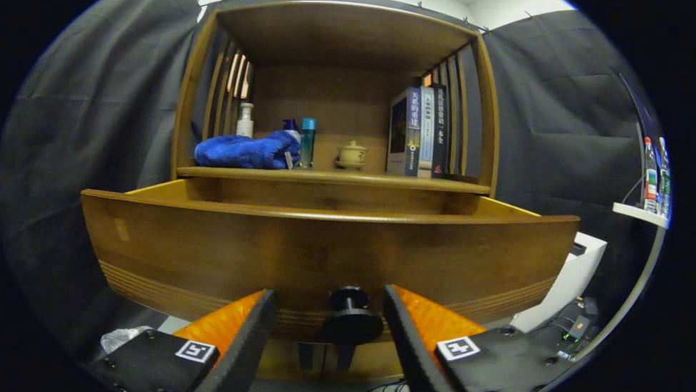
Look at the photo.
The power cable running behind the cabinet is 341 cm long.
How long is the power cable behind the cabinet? The power cable behind the cabinet is 341 cm long.
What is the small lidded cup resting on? It is resting on the wooden cabinet's shelf.
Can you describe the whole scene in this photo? A wooden cabinet with an open shelf stands in front of dark cloth, and the shelf holds a blue cloth item, bottles, a small lidded cup and some books. Below the shelf is a wooden drawer with a round black knob. Two gripper fingers with orange parts reach in from the bottom of the view.
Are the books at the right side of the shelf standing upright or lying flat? Standing upright
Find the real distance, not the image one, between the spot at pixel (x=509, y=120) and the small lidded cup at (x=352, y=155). 116.5 cm.
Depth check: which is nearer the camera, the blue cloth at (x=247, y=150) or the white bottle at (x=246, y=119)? The blue cloth.
